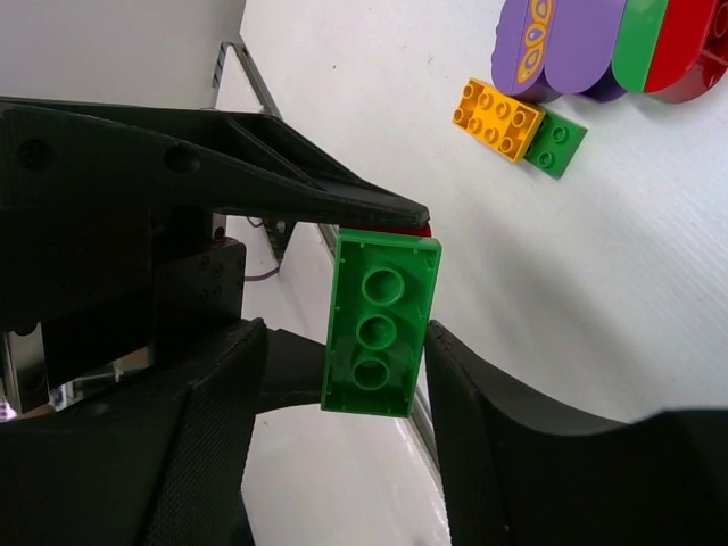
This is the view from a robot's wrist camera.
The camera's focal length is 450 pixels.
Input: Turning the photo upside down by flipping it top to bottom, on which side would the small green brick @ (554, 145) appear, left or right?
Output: right
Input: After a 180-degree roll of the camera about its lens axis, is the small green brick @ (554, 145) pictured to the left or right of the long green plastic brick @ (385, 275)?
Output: left
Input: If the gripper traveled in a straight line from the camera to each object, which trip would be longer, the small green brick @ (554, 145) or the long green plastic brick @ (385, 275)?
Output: the small green brick
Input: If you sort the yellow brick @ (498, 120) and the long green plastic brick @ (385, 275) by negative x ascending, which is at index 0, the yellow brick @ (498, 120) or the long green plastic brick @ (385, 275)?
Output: the yellow brick
